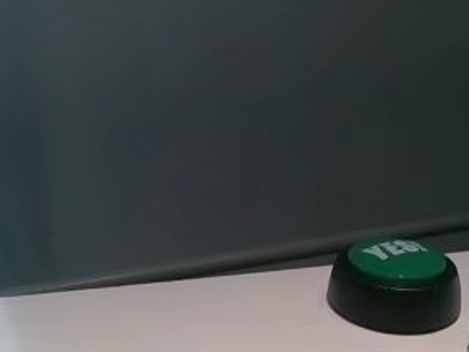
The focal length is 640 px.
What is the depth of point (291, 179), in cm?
99.3
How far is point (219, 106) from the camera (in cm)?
91.8
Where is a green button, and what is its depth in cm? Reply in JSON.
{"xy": [398, 261], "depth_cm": 40.4}
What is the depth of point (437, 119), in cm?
103.1
